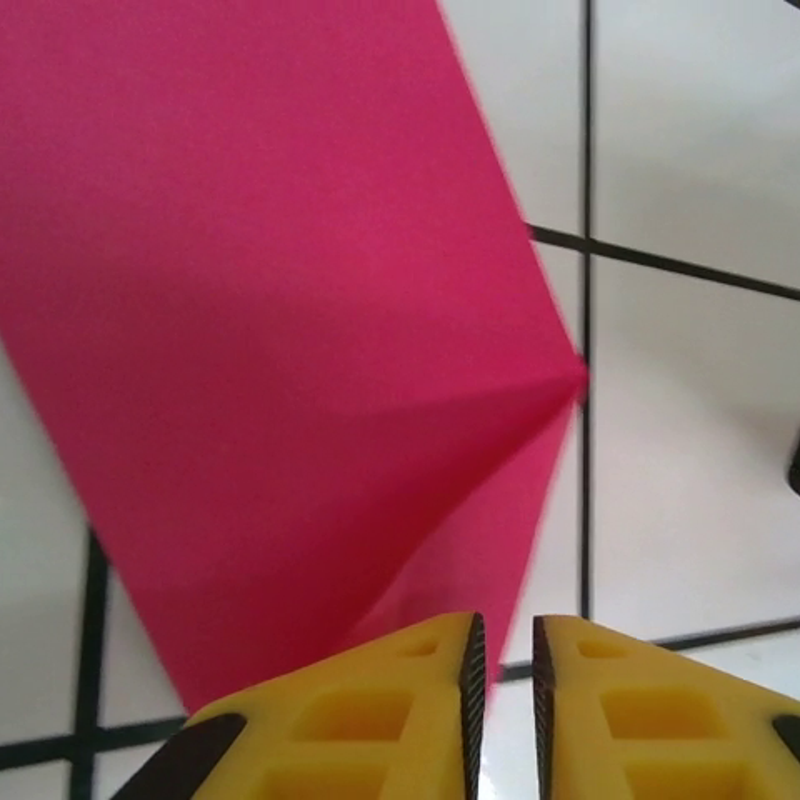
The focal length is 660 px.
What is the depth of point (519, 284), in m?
0.152
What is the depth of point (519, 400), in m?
0.150
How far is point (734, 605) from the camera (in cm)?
18.1
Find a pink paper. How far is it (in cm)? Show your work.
Position in the image: (260, 282)
Edges: (38, 412), (516, 217)
Size in the image = sqrt((516 - 38)^2 + (412 - 217)^2) = 516 px
Physical size: about 10.2 cm
Depth = focal length * physical size / size in the image = 660 * 10.2 / 516 = 13.0 cm
